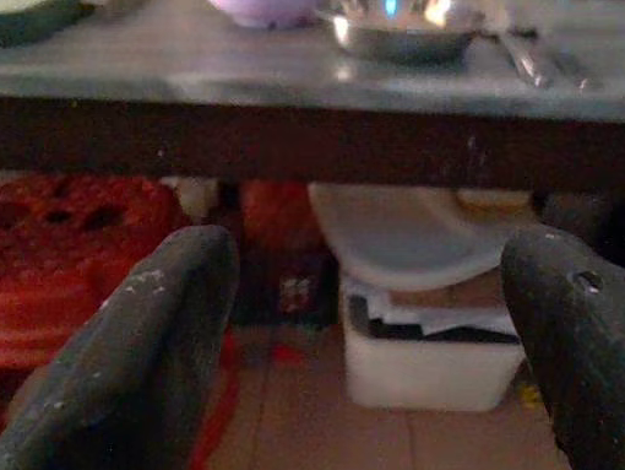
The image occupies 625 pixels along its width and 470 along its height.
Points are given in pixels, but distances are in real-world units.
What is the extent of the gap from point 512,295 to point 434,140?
282mm

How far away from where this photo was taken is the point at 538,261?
0.084 meters

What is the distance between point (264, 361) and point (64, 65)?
727 millimetres

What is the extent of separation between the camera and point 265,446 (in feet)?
2.855

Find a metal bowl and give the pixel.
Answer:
[406, 26]

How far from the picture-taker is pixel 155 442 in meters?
0.067

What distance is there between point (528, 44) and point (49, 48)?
37.1 centimetres

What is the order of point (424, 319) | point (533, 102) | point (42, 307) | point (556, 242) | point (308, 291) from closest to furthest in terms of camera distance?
point (556, 242)
point (533, 102)
point (42, 307)
point (424, 319)
point (308, 291)

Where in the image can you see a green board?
(20, 0)

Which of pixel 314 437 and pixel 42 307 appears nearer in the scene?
pixel 42 307

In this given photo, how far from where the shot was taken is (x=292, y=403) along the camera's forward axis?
91.8cm

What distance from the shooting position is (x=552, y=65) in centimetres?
36.1

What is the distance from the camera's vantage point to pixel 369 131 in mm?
358

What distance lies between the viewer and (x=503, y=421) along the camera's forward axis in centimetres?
88.6

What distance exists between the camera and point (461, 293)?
757 mm

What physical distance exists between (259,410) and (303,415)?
8.0cm

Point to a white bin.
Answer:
(431,355)

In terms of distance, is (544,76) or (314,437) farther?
(314,437)

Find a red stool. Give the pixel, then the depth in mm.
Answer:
[43,263], 538 mm

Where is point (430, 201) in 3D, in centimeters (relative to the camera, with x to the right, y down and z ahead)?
(20.6, -5.8, 85.7)

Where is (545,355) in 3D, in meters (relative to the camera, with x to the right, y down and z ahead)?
(0.038, 0.020, 0.080)
